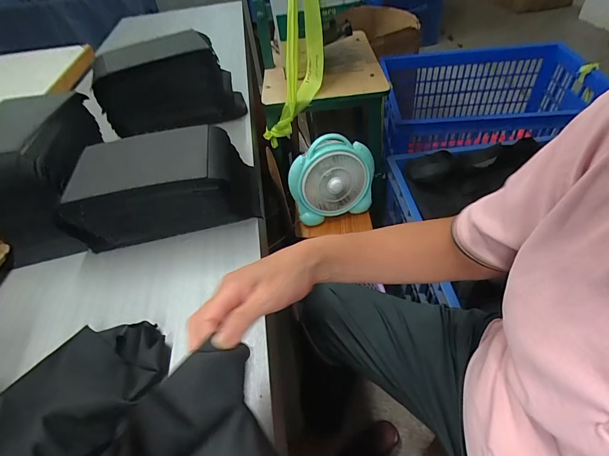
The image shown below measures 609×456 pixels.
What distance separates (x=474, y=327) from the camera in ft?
1.704

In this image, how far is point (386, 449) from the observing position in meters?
0.955

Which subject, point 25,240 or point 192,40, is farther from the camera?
point 192,40

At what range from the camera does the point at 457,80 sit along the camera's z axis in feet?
5.492

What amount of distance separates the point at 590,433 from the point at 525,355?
0.220 ft

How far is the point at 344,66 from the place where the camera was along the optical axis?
100.2 cm

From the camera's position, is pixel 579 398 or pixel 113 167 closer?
pixel 579 398

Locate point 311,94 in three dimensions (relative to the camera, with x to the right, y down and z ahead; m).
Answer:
(0.018, -0.344, 0.882)

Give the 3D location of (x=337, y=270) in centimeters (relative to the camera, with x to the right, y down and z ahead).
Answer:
(3.6, 4.6, 37.1)

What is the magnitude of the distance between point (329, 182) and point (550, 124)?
0.852 meters

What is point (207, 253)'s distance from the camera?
55.1 centimetres

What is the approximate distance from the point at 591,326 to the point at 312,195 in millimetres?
769

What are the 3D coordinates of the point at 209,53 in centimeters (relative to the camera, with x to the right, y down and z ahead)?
(-21.6, -39.6, 77.5)

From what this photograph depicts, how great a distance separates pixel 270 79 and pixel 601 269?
2.995 ft

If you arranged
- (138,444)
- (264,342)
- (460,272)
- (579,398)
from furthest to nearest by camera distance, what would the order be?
(264,342) > (460,272) > (138,444) > (579,398)

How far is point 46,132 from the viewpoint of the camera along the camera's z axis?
0.591 m

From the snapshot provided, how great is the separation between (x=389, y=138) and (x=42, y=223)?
120.0cm

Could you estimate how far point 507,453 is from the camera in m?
0.310

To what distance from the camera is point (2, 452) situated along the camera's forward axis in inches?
13.17

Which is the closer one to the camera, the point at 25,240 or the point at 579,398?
the point at 579,398

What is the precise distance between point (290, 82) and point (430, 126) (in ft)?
1.959

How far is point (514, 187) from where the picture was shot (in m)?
0.312

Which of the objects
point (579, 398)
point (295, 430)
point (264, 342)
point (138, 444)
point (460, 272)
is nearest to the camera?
point (579, 398)
